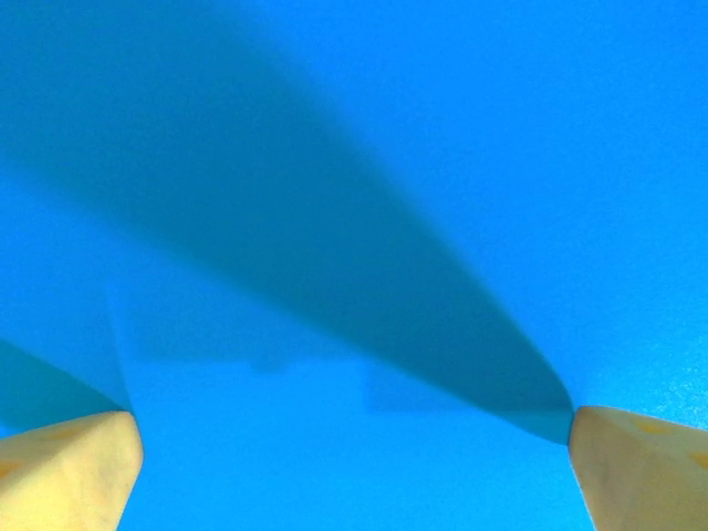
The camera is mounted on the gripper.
Prompt: What depth would a depth sensor at the camera report for the spot at [339, 102]? No need to be exact.
Response: It's about 72 millimeters away.

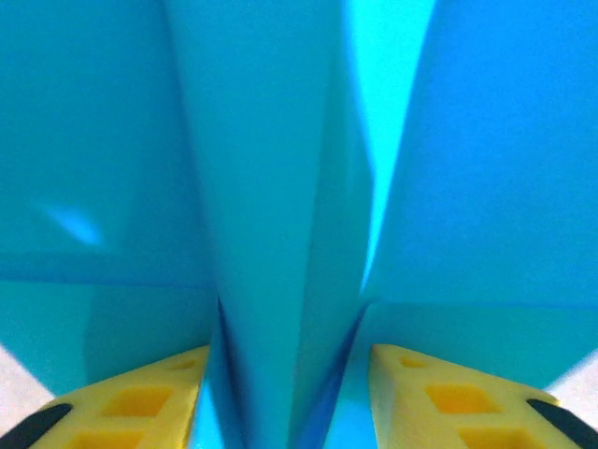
Prompt: What depth would a depth sensor at the camera report for the spot at [129, 65]? No need to be exact.
Response: It's about 74 millimeters away.

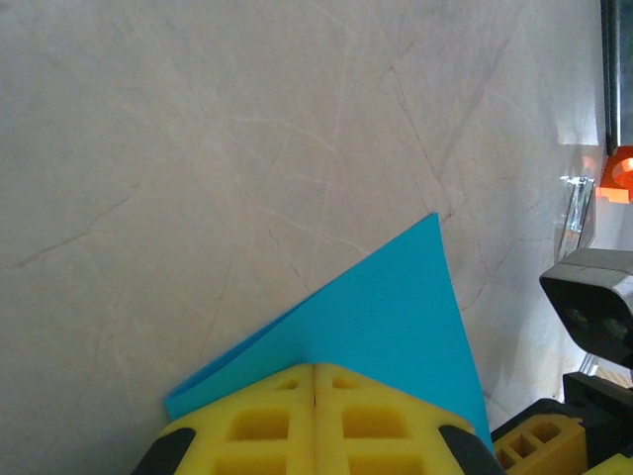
Prompt: What depth would a depth sensor at the camera report for the spot at [279, 399]? No need to be exact.
Response: It's about 73 millimeters away.

